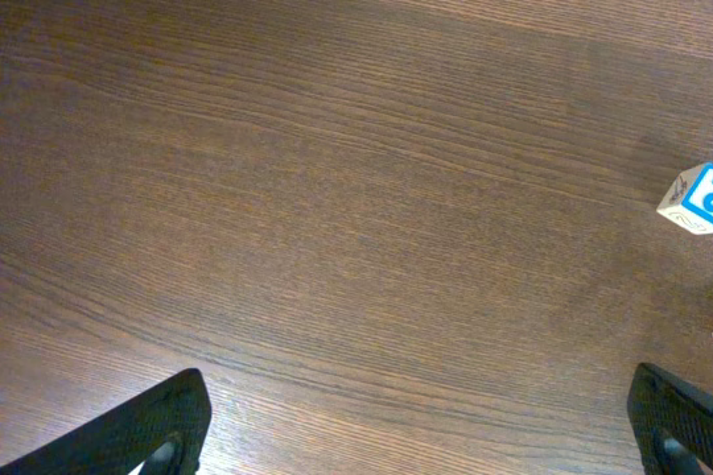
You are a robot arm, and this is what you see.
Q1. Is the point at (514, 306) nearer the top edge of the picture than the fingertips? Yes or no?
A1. Yes.

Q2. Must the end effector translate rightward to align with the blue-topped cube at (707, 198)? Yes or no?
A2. yes

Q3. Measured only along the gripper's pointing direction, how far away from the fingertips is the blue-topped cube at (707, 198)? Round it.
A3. Something like 6 in.

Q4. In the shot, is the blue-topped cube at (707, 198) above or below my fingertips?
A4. The blue-topped cube at (707, 198) appears above the fingertips in the shot.

